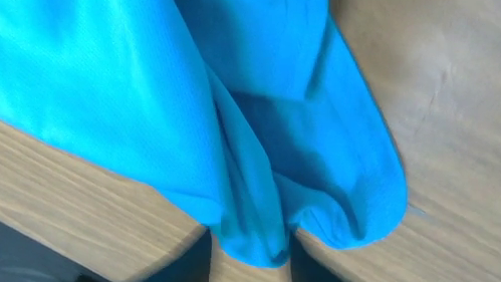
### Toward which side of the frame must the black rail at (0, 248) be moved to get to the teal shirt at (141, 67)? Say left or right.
right

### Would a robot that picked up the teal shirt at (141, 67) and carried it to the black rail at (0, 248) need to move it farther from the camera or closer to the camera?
farther

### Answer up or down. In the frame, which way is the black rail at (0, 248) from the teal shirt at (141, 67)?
down

